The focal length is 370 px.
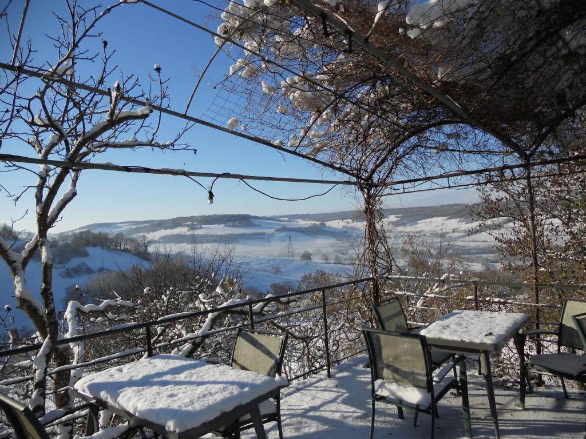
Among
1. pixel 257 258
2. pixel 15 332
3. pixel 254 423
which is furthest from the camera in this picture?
pixel 257 258

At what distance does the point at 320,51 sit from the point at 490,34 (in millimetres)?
1096

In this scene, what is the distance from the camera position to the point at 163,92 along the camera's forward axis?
4117mm

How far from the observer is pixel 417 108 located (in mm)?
3277

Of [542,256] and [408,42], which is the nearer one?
[408,42]

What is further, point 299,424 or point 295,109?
point 295,109

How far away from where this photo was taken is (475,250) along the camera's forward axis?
10656mm

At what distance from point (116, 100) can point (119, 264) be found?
29.2 ft

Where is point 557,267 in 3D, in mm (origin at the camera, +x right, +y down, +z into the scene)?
(5272, 954, 7406)

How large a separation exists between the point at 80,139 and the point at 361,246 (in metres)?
3.93

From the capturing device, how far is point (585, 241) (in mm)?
6906

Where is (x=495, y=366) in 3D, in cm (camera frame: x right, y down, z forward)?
(188, 136, 345)

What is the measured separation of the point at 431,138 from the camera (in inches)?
155

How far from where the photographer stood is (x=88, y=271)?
1193 cm

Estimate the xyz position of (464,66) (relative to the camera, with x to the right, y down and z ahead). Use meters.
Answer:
(1.15, -1.03, 2.49)

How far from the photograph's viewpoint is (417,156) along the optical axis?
13.4 ft

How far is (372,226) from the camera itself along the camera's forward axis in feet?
14.2

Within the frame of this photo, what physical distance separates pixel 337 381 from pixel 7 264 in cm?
502

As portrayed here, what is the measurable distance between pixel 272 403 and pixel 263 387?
52 cm

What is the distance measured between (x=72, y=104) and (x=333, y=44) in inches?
157

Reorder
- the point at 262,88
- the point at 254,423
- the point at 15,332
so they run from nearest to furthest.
the point at 254,423
the point at 262,88
the point at 15,332

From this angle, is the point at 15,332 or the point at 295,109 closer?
the point at 295,109

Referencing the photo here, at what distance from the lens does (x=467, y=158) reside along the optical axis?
3.90 meters
